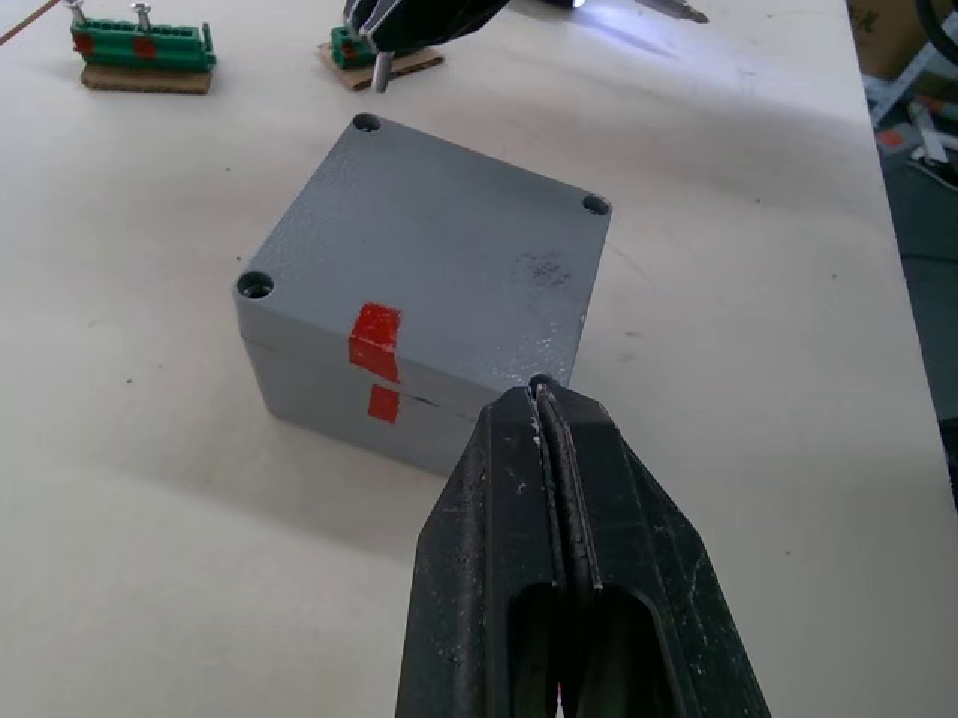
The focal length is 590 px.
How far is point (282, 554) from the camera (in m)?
0.154
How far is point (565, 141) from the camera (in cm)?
26.9
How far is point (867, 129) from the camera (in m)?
0.334
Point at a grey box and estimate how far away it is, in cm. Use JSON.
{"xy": [424, 275], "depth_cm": 14.0}
